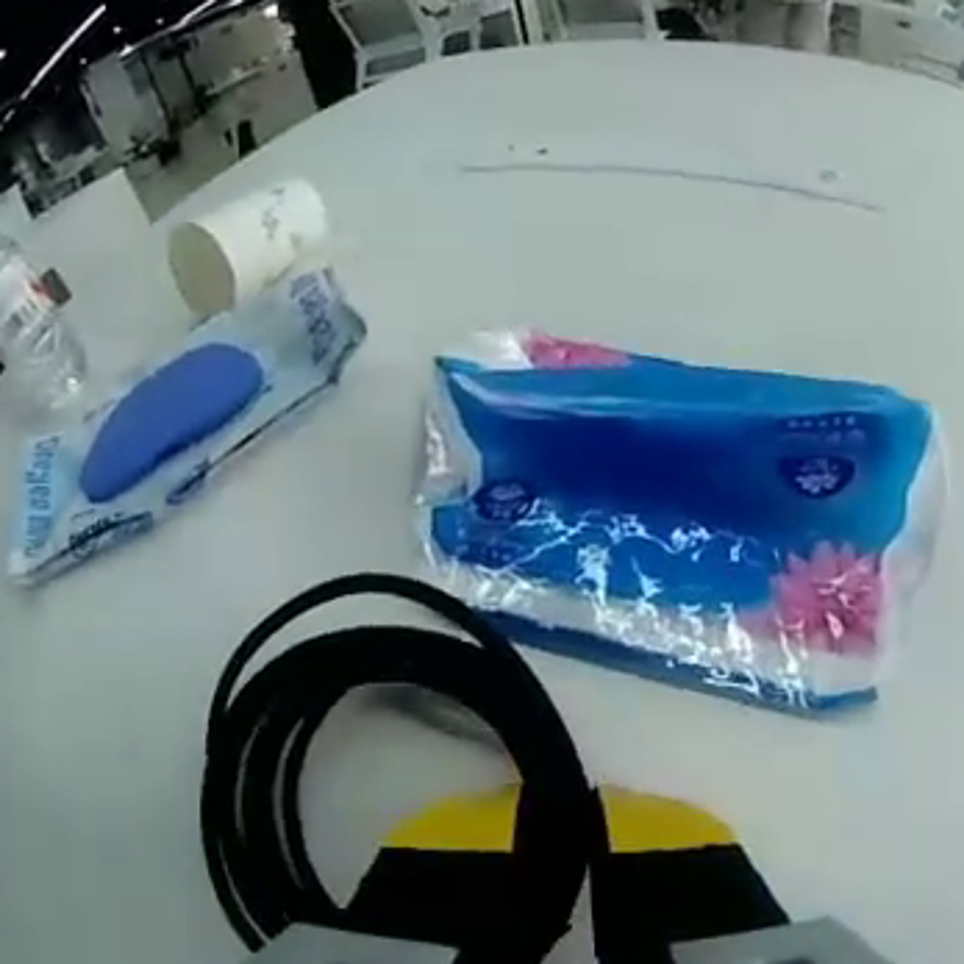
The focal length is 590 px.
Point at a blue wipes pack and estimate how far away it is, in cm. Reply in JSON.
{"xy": [712, 526], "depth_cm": 15.1}
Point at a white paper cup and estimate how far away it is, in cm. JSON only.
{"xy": [226, 254], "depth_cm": 23.9}
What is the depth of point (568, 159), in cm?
33.6
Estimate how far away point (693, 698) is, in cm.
13.7
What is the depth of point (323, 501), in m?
0.191
